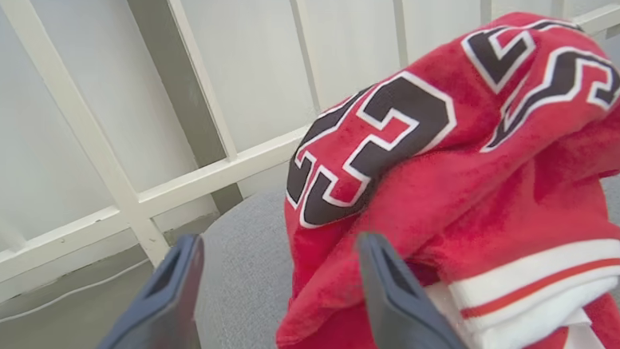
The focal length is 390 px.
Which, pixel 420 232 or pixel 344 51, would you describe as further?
pixel 344 51

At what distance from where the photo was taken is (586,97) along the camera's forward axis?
0.449 ft

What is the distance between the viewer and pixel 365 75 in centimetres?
100.3

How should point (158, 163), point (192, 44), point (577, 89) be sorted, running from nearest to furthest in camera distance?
1. point (577, 89)
2. point (192, 44)
3. point (158, 163)

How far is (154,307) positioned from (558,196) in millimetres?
145

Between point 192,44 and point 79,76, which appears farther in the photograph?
point 79,76

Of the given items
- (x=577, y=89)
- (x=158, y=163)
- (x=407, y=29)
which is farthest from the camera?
(x=158, y=163)

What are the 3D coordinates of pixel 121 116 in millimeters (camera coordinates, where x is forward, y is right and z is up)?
(836, -413, 129)

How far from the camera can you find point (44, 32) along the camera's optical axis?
20.48 inches

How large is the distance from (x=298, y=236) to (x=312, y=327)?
0.144 feet

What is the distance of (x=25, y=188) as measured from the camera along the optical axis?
0.80m

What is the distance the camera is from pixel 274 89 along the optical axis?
93.3 centimetres

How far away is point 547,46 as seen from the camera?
15.1 centimetres

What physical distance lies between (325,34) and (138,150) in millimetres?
503

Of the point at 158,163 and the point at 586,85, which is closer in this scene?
the point at 586,85

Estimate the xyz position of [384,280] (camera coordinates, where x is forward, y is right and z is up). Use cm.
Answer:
(9.0, 1.7, -2.4)

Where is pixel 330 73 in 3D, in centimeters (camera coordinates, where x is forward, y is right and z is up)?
(96.7, 4.8, 23.6)

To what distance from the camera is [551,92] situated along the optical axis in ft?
0.46

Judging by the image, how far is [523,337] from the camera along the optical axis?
0.13m

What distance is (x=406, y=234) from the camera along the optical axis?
145mm

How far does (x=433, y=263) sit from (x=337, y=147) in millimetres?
67

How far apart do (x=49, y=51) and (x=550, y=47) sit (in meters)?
0.61

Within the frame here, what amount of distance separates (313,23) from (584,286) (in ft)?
2.79
